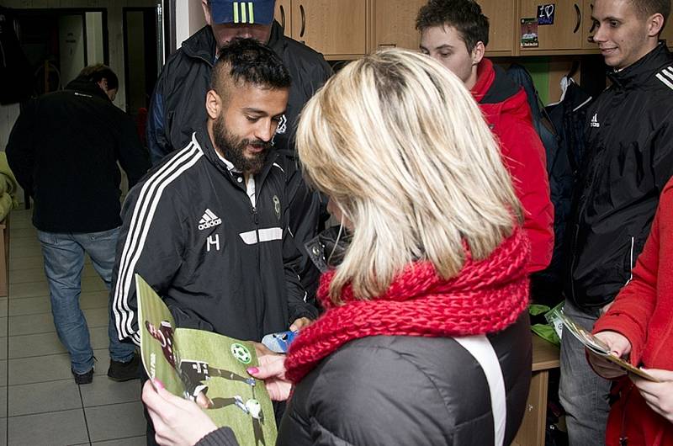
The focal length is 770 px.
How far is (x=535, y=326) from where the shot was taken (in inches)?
132

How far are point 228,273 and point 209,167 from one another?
306 mm

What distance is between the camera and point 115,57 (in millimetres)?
10469

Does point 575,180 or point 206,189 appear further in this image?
point 575,180

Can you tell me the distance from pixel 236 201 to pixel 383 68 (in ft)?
3.49

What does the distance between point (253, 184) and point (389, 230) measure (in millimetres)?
1162

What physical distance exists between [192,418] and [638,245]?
1.86 m

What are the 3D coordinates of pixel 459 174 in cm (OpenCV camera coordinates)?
(19, -7, 117)

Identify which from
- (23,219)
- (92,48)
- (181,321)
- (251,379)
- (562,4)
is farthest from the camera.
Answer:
(92,48)

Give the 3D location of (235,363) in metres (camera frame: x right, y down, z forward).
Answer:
(-0.21, 0.29, 1.62)

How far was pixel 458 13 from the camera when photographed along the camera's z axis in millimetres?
2881

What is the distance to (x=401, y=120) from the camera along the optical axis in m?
1.18

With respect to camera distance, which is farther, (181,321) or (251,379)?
(181,321)

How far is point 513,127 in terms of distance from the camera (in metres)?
2.79

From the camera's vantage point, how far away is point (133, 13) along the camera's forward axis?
10648mm

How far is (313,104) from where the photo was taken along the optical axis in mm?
1241

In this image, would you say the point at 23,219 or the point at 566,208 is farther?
the point at 23,219

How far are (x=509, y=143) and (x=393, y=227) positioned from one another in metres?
1.70

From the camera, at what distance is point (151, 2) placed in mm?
10273

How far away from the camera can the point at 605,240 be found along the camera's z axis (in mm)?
2723

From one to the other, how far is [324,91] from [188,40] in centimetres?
177

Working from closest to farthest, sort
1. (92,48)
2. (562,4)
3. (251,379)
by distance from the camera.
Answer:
(251,379), (562,4), (92,48)

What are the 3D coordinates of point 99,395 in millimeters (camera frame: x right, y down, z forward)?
(-1312, 953, 4293)
